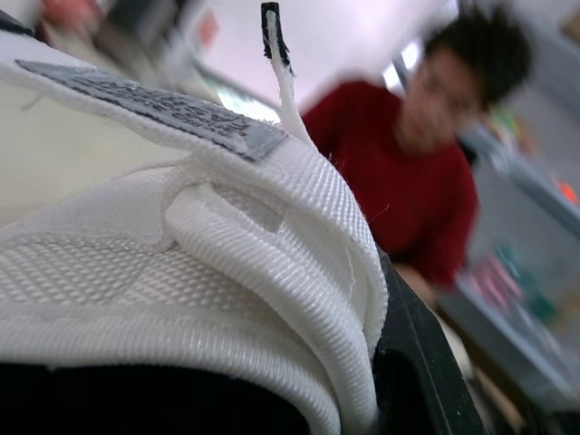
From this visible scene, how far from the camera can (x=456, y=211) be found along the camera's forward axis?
0.87 metres

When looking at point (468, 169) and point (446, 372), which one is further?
point (468, 169)

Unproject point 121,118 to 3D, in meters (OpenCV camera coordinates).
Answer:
(-0.027, -0.016, 0.057)

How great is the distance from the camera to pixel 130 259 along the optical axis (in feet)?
0.20

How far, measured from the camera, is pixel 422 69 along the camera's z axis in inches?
27.90

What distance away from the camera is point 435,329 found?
0.07m

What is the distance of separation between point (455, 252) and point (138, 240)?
3.083 feet

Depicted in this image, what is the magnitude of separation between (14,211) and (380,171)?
780 mm

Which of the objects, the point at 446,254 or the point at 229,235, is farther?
the point at 446,254

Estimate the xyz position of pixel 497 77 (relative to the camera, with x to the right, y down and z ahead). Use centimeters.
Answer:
(37.3, -25.6, 63.6)

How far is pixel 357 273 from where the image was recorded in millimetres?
60

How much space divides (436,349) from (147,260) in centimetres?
5.3

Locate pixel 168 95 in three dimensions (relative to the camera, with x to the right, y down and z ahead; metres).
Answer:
(-0.024, -0.024, 0.068)

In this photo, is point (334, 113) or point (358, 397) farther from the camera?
point (334, 113)

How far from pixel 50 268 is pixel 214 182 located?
0.101 feet

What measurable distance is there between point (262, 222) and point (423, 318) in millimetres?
36

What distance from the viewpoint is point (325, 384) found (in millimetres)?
55

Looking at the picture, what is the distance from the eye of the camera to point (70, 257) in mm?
61

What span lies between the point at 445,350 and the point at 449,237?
0.90 meters

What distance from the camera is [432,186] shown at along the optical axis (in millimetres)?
854

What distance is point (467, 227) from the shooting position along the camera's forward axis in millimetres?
881
